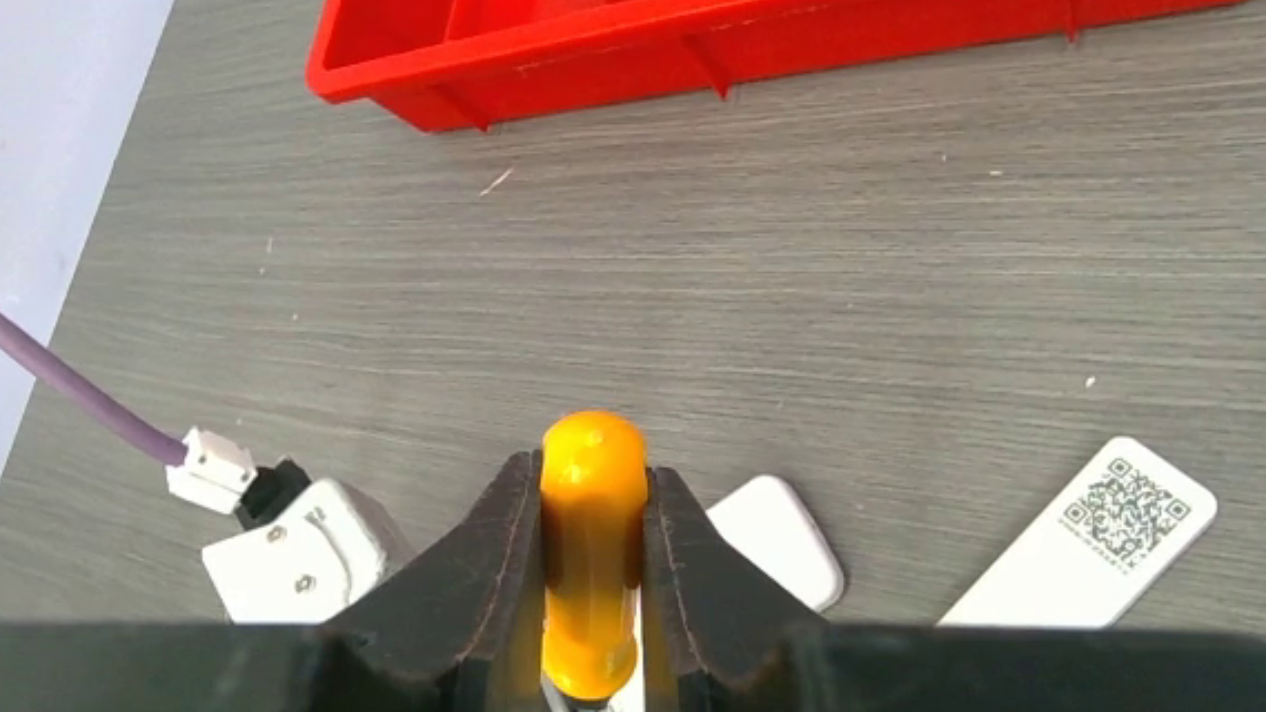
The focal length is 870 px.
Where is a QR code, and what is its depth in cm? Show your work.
Pixel: (1109, 521)
Edges: (1096, 550), (1151, 482)
Size in the image = sqrt((1151 - 1096)**2 + (550 - 482)**2) = 87 px
True size ~ 2.6 cm
Distance from the camera = focal length * true size / size in the image = 870 * 2.6 / 87 = 26.0 cm
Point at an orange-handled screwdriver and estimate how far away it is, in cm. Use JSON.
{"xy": [590, 510], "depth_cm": 12.2}
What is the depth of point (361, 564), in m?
0.229
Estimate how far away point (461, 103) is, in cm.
45.3
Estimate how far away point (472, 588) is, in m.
0.089
